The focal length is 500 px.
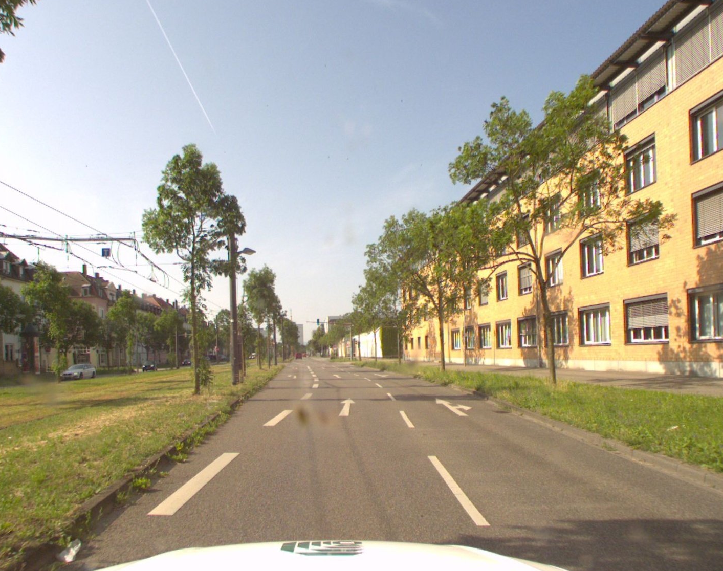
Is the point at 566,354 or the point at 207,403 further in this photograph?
the point at 566,354

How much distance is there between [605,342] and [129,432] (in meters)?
24.3

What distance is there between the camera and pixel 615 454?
779 centimetres

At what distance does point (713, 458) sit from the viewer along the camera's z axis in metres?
6.38

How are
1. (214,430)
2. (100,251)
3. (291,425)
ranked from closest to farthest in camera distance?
(214,430), (291,425), (100,251)

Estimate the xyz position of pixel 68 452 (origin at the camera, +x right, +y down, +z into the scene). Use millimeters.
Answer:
(-4334, 2407, 6677)

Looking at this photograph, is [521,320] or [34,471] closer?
[34,471]

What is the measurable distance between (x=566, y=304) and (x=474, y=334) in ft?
47.8

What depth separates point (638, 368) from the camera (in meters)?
23.1

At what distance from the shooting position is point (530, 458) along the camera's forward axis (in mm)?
7262

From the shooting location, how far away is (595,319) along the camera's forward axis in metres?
27.1

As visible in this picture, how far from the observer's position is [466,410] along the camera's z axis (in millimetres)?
13525

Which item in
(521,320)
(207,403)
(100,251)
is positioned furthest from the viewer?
(521,320)

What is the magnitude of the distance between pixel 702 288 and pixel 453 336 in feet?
101

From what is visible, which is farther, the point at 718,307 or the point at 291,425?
the point at 718,307

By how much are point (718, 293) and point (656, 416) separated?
12.4 m

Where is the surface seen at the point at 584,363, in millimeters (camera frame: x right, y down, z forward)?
(11613, 4222, 27300)

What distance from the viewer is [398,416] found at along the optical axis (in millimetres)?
12213

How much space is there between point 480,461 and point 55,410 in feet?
42.3

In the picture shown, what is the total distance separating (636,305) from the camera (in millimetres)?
23788

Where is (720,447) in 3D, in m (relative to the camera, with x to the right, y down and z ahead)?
(4.78, 2.19, 6.94)

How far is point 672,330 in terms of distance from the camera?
835 inches

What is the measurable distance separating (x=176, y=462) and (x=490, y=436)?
568 centimetres
